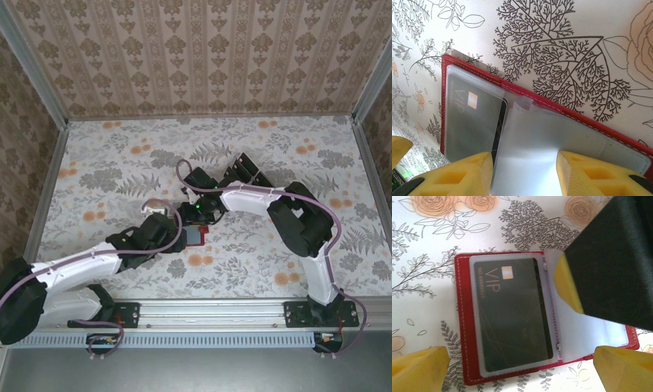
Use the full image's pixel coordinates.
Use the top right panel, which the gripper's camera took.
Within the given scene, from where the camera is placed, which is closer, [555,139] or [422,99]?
[555,139]

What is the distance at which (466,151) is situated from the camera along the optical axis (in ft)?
0.434

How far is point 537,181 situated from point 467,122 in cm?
6.5

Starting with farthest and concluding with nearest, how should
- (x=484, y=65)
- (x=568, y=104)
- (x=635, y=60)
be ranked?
(x=484, y=65), (x=568, y=104), (x=635, y=60)

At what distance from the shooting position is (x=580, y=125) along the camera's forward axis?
81 millimetres

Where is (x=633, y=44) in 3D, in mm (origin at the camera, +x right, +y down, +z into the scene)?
(45, -22, 65)

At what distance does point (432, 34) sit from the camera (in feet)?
0.441

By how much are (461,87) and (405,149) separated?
7.9 centimetres

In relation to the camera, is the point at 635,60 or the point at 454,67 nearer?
the point at 635,60

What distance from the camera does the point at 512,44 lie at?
0.313ft

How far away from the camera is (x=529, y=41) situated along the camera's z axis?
8.9cm

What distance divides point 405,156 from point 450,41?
22.9cm

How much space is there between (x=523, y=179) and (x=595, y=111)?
0.067m

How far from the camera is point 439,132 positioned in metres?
0.171

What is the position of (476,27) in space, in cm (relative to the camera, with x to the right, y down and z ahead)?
(-3.2, -4.7, 10.7)

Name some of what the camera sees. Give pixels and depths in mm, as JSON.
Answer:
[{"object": "credit card", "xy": [469, 118], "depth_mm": 118}, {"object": "card holder", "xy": [574, 114], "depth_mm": 84}]

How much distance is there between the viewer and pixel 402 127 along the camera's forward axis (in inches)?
8.92

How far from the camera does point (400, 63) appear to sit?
179 millimetres
